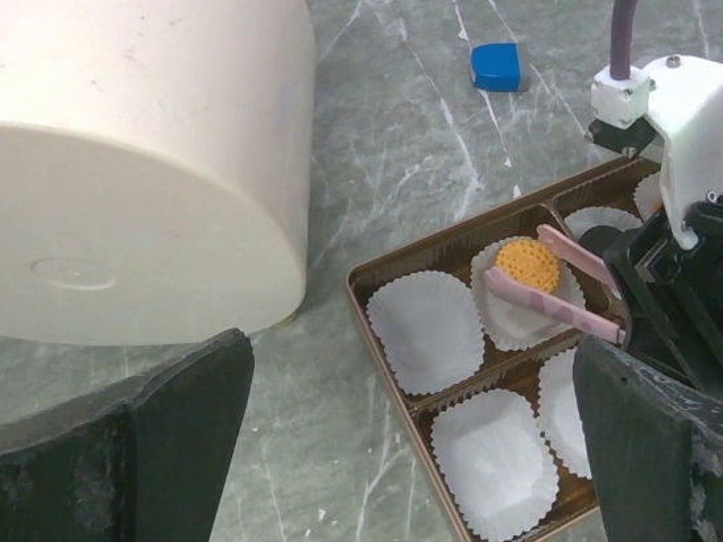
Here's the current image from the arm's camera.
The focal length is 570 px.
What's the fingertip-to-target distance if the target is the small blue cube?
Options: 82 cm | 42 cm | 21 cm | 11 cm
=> 42 cm
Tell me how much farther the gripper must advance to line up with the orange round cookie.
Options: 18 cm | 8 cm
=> 18 cm
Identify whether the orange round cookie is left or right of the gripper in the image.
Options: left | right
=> right
